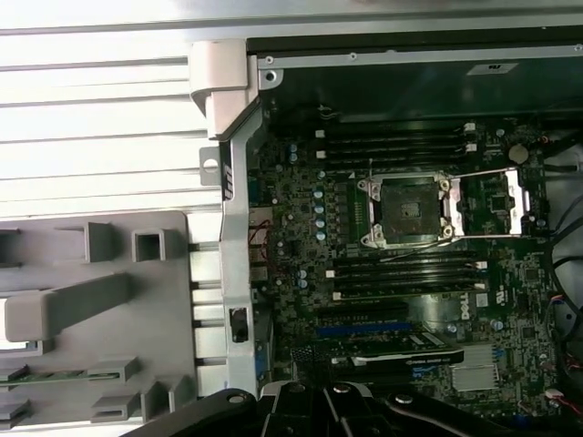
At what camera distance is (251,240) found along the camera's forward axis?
332 mm

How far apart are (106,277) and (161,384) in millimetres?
122

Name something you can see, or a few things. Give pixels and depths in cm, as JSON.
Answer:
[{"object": "cpu socket", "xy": [404, 210], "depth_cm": 36.0}, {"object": "long green memory stick", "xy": [55, 373], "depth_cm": 36.0}]

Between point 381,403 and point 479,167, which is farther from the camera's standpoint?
point 479,167

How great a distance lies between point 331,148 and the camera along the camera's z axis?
0.358 m

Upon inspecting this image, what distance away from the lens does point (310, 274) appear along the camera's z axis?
35.8cm

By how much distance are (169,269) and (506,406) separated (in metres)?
0.369

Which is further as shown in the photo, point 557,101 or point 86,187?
point 86,187

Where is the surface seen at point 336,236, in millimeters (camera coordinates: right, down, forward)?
(46, 14, 360)

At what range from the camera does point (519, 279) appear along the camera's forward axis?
364 mm

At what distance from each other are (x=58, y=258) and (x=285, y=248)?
0.234 m

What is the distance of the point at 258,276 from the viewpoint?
342 millimetres

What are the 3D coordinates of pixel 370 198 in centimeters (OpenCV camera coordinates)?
(8.0, -2.4, 35.8)

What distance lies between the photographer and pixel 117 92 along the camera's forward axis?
0.381 m

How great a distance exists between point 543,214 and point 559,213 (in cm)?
2.9

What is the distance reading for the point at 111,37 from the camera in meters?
0.382

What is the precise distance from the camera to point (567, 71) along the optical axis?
9.72 inches

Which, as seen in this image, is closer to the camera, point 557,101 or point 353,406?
point 353,406
